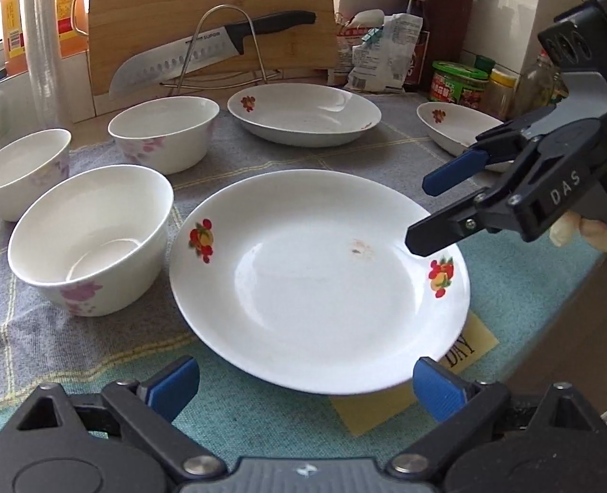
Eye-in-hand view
Need depth of the small dish at (x=453, y=123) from the camera.
=> roughly 478 mm
how much deeper in the frame is the knife at (x=211, y=53) than point (x=99, y=326)
=> roughly 221 mm
How far is the wooden cutting board at (x=211, y=19) from where the picture was taken?
=> roughly 396 mm
What's the camera's distance to the deep plate at (x=303, y=112)?
=> roughly 449 mm
what is distance of the big plate at (x=318, y=281) to the camera
=> roughly 231 mm
Checking: how far is point (x=327, y=145) from my camera right now?
=> roughly 362 mm
